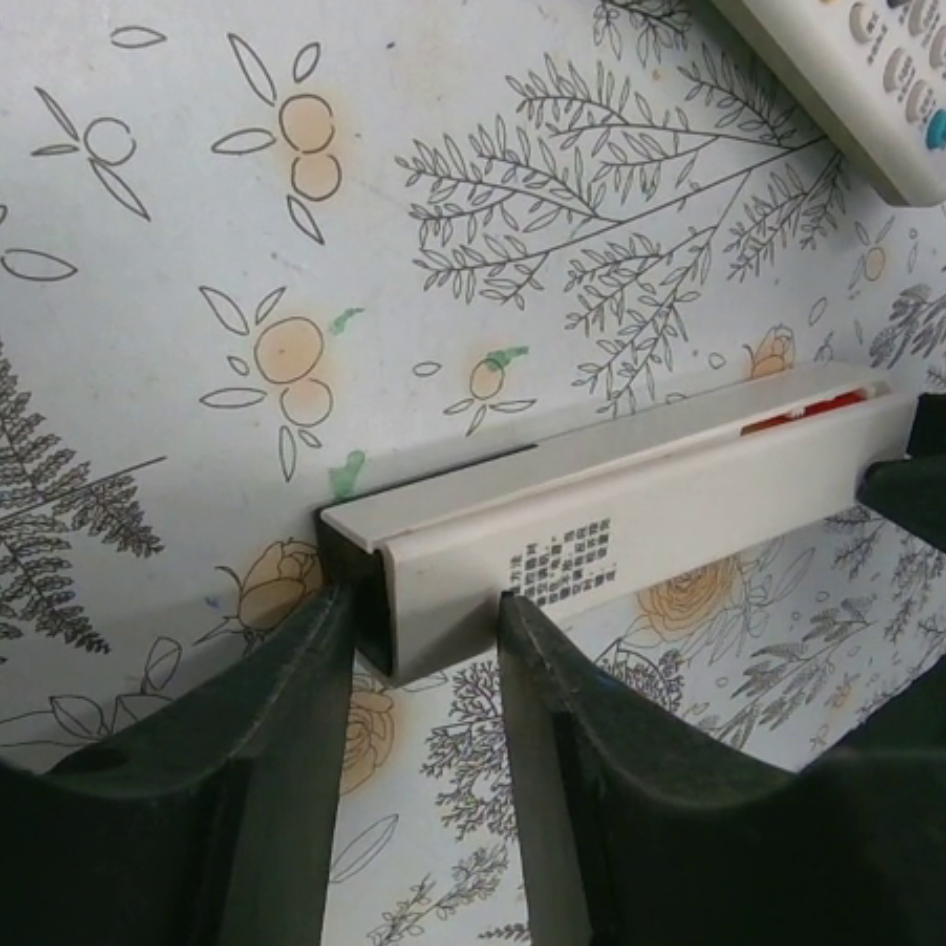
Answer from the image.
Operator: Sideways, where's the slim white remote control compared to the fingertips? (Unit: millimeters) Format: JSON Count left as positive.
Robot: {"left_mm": -98}
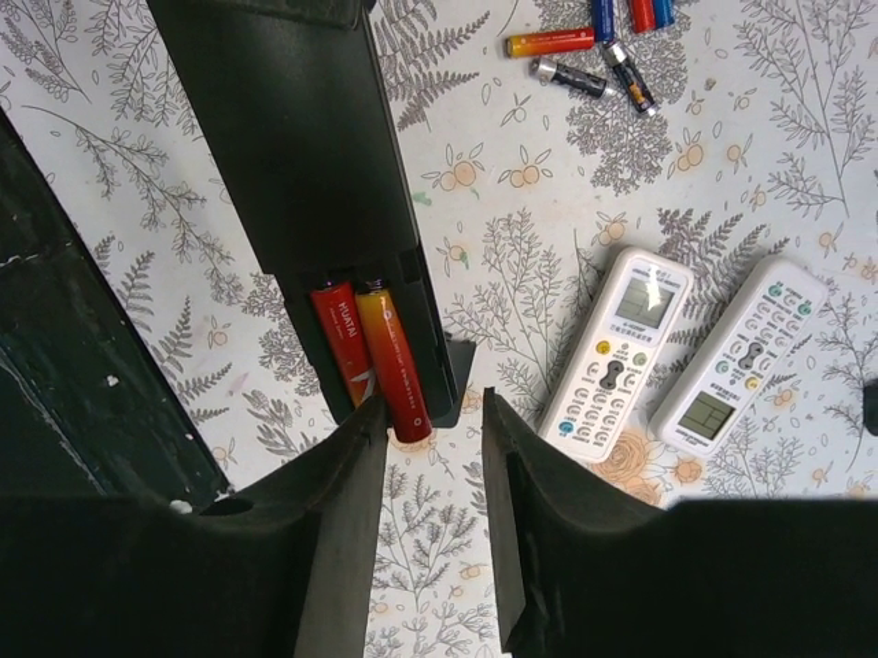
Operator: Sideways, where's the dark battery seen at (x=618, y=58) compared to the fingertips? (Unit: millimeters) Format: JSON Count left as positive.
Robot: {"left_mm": -91}
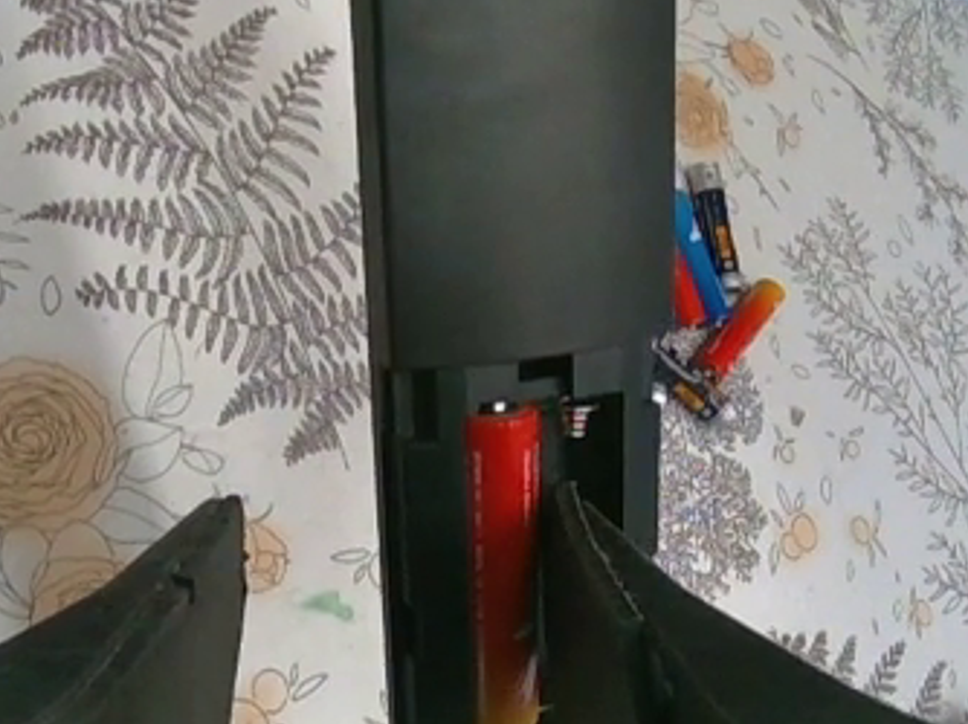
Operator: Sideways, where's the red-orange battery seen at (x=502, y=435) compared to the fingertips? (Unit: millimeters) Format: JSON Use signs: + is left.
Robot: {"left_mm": -13}
